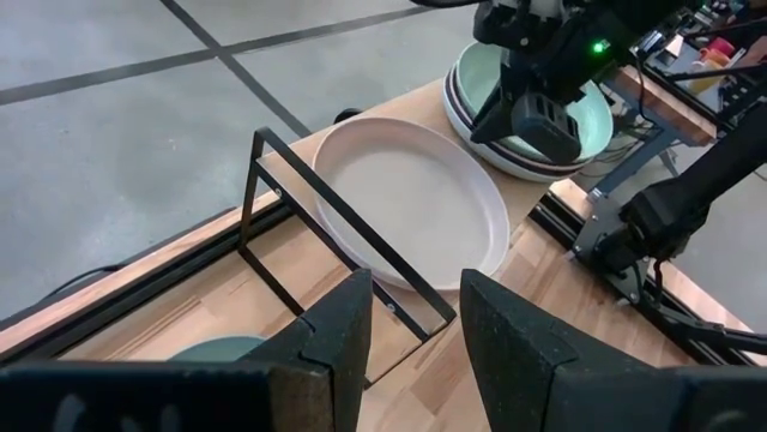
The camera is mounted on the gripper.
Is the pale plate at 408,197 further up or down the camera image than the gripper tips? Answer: Up.
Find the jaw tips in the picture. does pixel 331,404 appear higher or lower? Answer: Lower.
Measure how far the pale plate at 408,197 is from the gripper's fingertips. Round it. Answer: Approximately 25 cm.
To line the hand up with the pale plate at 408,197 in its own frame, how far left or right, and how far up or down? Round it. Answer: 1 cm right; 5 cm down.
